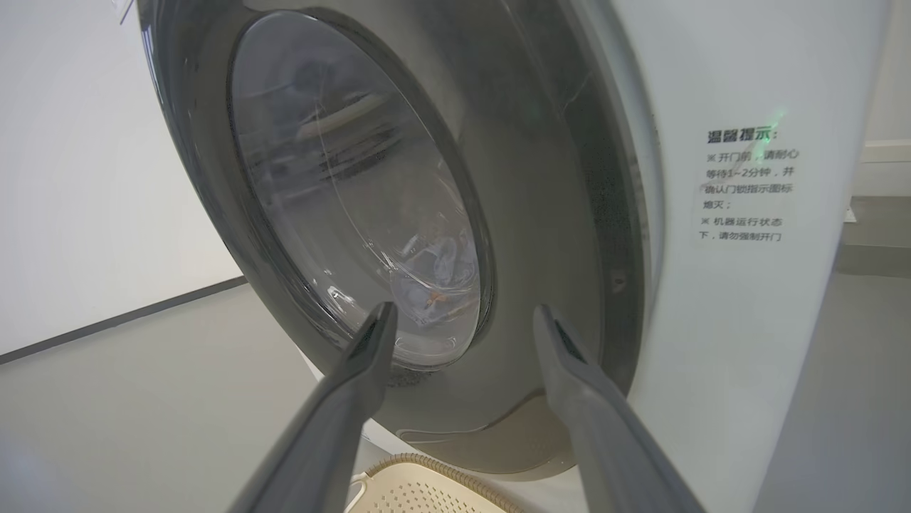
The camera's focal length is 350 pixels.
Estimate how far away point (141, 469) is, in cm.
67.1
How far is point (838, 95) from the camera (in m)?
0.102
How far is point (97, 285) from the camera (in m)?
1.200
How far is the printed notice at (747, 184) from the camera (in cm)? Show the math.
Physical size ≈ 4.6 cm
Edges: (744, 246), (750, 127)
Size in the image = sqrt((750 - 744)^2 + (246 - 127)^2) = 119 px
Depth = focal length * physical size / size in the image = 350 * 4.6 / 119 = 13.5 cm
